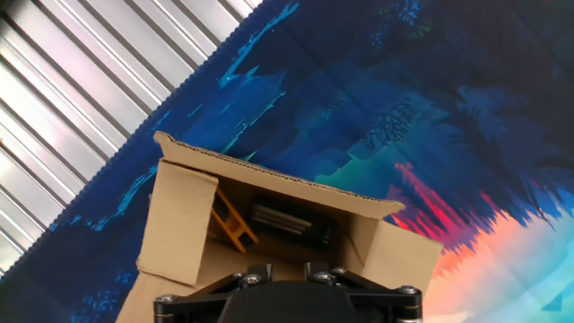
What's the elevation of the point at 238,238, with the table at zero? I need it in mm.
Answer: 23
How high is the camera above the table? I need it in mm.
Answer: 511
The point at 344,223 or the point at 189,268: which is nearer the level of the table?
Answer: point at 344,223
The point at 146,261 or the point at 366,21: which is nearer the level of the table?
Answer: point at 366,21
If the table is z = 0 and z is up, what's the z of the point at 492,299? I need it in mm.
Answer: 0
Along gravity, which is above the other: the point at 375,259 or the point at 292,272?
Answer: point at 375,259
